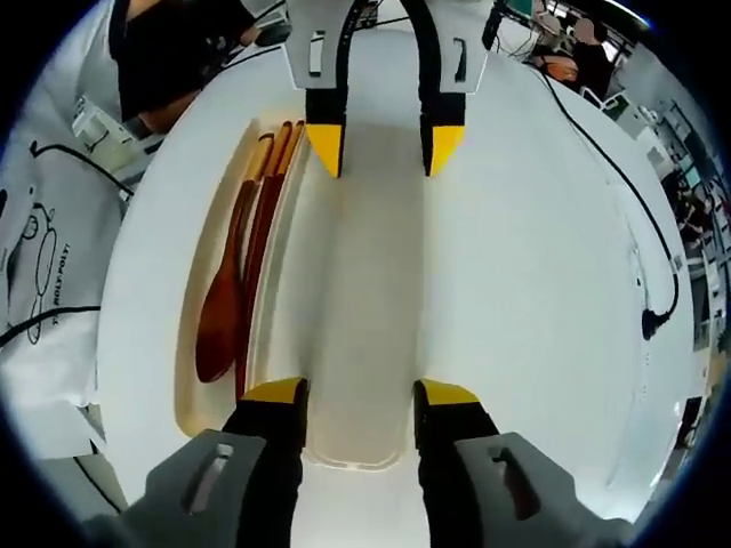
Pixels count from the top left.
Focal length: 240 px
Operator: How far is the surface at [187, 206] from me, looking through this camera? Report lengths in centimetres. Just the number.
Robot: 15.6
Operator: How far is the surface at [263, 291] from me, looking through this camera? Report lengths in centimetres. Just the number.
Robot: 13.2
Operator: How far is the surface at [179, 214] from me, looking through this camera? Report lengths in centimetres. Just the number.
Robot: 15.4
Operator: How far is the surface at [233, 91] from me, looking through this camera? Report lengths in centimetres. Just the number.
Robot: 20.9
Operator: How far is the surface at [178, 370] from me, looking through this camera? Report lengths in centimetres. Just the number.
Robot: 11.5
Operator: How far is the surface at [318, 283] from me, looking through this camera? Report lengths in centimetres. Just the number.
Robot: 13.8
